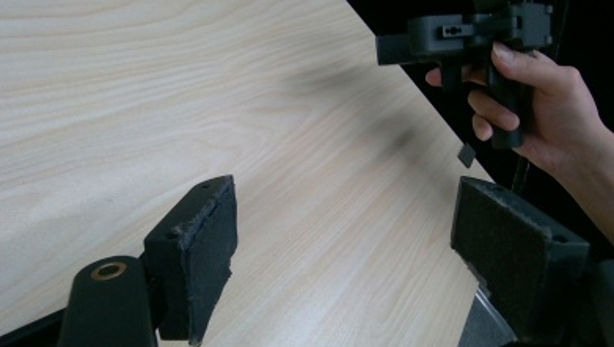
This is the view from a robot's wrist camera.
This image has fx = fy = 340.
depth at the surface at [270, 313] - 0.21 metres
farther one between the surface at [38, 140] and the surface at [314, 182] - The surface at [314, 182]
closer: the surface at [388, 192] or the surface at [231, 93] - The surface at [231, 93]
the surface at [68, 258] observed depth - 0.17 metres
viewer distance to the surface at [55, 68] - 0.21 metres
